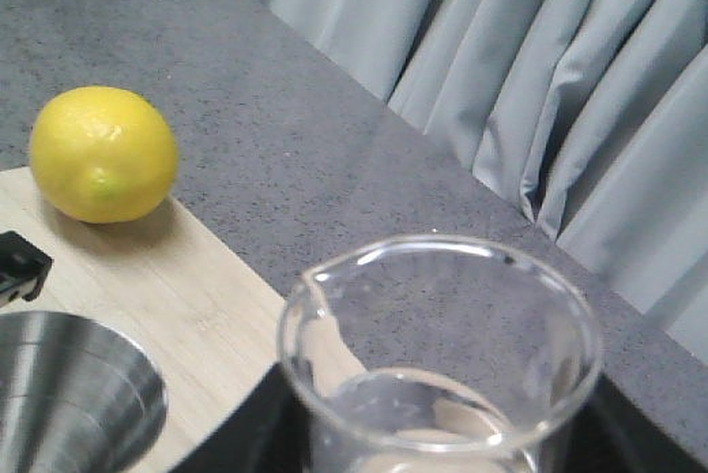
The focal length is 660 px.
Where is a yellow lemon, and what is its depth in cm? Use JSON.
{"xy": [104, 156], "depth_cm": 29.8}
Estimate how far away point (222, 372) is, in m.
0.309
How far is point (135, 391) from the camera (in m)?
0.149
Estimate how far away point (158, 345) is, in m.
0.303
